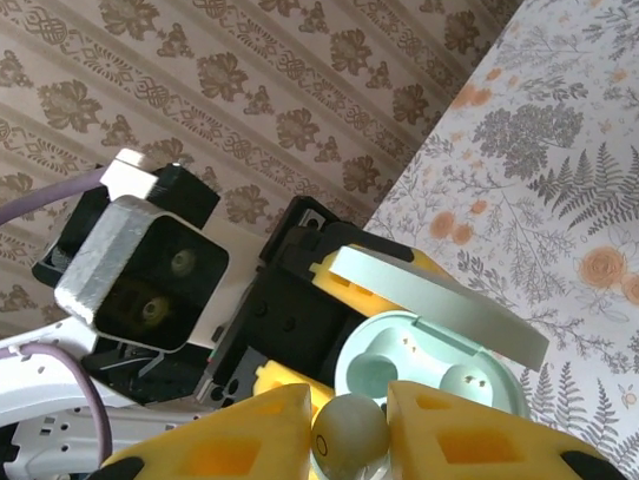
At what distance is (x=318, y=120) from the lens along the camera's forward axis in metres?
0.71

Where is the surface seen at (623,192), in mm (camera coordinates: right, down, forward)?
(291, -45, 422)

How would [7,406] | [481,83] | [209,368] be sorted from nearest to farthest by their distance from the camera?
[209,368], [7,406], [481,83]

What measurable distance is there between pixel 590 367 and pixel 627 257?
0.10 m

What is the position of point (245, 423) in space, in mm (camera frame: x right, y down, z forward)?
(-12, 29, 74)

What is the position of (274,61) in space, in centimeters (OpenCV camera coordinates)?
(-6.5, -25.5, 65.7)

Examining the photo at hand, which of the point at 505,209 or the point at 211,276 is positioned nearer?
the point at 211,276

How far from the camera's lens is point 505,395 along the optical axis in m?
0.11

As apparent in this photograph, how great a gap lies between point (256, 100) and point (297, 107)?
0.06 meters

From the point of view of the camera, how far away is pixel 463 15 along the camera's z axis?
2.361 feet

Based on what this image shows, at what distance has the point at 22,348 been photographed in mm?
323

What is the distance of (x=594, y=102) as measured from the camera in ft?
1.60

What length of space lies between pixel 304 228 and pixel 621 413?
32.5 centimetres

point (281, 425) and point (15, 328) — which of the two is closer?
point (281, 425)

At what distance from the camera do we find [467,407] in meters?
0.08

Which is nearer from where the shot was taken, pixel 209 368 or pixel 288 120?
pixel 209 368

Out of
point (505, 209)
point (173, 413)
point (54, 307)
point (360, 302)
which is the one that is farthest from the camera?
point (54, 307)

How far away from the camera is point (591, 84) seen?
502 millimetres

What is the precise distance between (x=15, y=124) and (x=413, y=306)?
0.65 meters

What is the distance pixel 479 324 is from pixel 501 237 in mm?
455

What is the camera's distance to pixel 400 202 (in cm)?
68.8

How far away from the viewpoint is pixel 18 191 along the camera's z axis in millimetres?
621

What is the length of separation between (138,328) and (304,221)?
0.268 ft
